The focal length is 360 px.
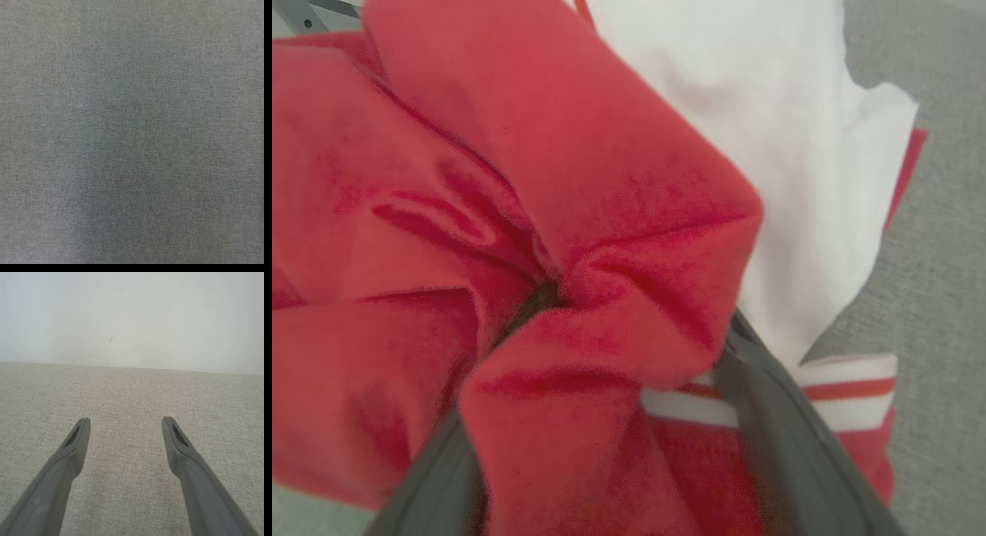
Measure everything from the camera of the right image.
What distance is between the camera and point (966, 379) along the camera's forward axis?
9.3 centimetres

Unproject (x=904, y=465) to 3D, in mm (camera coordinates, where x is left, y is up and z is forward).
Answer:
(-67, -48, 85)

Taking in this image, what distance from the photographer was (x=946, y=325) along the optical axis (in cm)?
9.9

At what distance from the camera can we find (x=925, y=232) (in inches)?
4.37

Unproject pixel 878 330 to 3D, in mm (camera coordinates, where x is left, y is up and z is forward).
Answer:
(-68, -17, 98)

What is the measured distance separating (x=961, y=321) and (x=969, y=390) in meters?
0.02

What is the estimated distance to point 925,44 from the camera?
0.15m

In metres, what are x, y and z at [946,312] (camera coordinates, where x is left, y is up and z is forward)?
(-0.090, -0.012, 0.100)

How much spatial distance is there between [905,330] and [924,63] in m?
0.12

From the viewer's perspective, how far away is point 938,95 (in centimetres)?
13.7

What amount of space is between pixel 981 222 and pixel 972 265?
1.7cm

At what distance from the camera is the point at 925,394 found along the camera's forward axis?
0.300 ft

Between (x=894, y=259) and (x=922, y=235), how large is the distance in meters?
0.01

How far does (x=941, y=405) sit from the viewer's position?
0.296ft

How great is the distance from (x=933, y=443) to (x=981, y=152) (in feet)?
0.34

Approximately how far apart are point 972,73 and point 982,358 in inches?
4.84

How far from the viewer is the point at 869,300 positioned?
10.1 centimetres

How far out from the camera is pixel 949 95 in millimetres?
138
